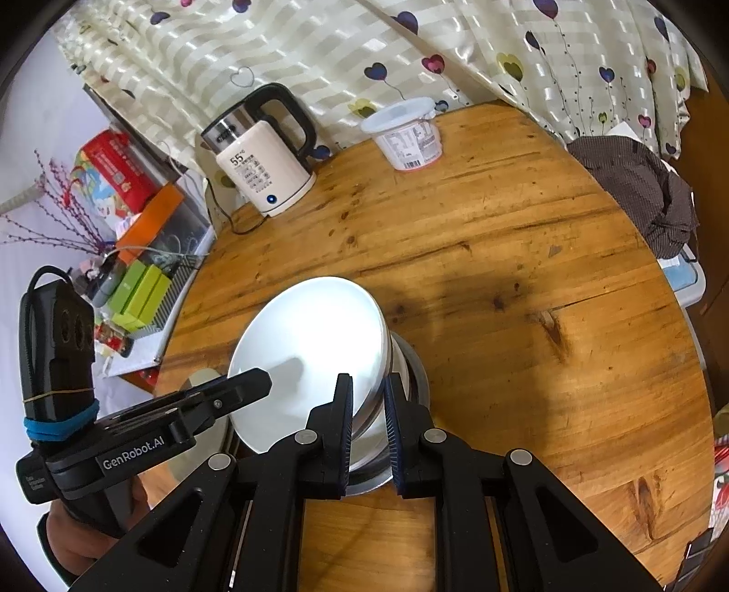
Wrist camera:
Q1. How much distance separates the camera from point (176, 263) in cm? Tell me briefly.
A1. Roughly 64.7 cm.

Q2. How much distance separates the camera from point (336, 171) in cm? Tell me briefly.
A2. Roughly 51.5 cm.

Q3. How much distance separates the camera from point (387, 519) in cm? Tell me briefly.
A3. Roughly 16.1 cm.

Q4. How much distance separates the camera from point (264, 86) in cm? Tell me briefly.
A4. Roughly 36.3 cm.

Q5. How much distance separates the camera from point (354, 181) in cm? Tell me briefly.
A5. Roughly 45.2 cm.

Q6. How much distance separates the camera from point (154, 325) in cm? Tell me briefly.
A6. Roughly 53.9 cm.

